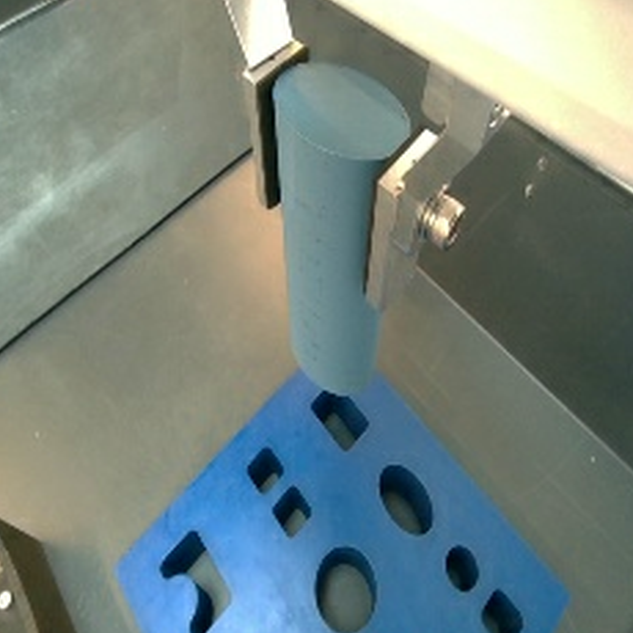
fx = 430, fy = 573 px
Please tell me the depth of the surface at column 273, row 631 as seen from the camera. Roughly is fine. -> 287 mm
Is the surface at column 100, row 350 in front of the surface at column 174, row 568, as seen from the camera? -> nope
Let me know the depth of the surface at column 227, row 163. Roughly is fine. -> 557 mm
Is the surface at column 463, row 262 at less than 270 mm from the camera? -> nope
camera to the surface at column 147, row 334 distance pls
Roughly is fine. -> 452 mm
